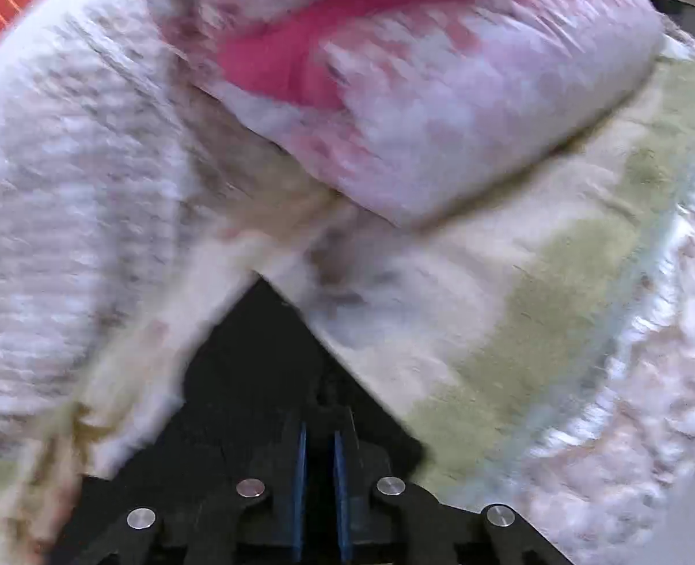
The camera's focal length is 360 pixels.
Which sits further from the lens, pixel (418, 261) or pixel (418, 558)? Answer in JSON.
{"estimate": "pixel (418, 261)"}
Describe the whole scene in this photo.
A black gripper with round silver fasteners reaches in from the bottom edge, with a flat black shape just in front of it. Beyond it is cream and green fabric, with a bulky pink and white patterned bundle at the top and a pale textured cloth on the left. The view is somewhat blurry.
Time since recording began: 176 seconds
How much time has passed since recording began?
176 seconds
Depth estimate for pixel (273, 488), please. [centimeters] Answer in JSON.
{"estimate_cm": 7.2}
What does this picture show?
It shows a black gripper over cream and green fabric, near a pink and white patterned bundle and a pale textured cloth.
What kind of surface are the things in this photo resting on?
They are resting on soft patterned fabric in cream and green, which looks like a rug or bedding.
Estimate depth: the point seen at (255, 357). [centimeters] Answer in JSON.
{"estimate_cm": 20.5}
